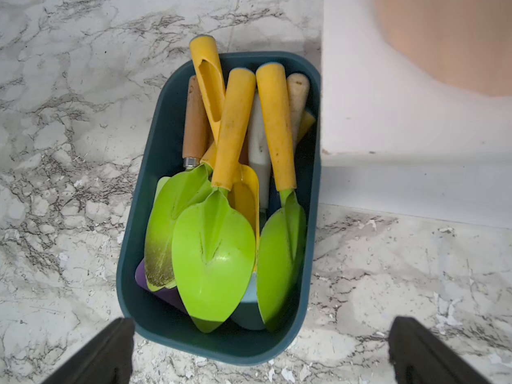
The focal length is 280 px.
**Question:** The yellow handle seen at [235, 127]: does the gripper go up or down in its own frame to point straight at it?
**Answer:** up

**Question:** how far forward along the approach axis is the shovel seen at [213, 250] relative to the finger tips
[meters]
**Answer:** 0.101

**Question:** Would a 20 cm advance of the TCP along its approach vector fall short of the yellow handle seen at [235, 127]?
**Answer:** no

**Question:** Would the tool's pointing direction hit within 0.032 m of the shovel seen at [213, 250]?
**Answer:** no

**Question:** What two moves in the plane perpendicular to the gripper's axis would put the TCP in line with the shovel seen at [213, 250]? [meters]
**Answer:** left: 0.032, down: 0.049

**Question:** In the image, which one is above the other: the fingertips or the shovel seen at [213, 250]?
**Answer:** the shovel seen at [213, 250]

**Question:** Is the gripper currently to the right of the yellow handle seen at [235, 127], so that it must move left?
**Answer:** yes

